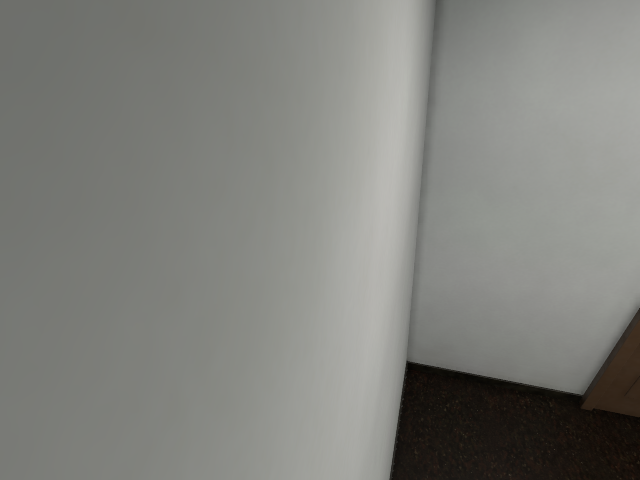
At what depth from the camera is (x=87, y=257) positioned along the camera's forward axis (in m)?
0.088

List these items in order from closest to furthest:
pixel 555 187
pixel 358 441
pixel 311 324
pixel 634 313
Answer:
pixel 311 324 → pixel 358 441 → pixel 555 187 → pixel 634 313

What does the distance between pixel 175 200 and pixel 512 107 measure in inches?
58.20

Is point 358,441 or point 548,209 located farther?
point 548,209

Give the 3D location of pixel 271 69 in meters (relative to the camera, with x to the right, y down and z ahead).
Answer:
(-0.021, -0.072, 0.166)

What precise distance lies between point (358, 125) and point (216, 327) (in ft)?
0.814

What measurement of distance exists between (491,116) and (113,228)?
1503mm

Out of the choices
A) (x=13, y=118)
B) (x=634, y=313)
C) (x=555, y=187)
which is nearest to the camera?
(x=13, y=118)

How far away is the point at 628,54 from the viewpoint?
1159 millimetres

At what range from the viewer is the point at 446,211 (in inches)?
66.03

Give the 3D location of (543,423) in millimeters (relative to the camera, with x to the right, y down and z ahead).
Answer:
(1224, 1005, 2152)

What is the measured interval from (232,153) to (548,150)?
1.539 metres

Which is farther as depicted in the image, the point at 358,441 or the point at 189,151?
the point at 358,441

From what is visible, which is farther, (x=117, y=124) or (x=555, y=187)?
(x=555, y=187)

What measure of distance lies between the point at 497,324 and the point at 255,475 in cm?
207.5

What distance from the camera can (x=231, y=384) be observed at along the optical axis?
16.3 cm

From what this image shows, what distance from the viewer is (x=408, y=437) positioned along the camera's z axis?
7.094 feet

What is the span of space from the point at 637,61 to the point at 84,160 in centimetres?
155.1

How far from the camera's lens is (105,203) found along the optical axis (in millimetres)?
91

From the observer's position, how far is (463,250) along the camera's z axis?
1.783m

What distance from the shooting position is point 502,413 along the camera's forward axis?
221.4 centimetres

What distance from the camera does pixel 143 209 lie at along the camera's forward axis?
10.3 centimetres

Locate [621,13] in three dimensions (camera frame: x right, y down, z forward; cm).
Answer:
(84.7, -63.7, 110.4)
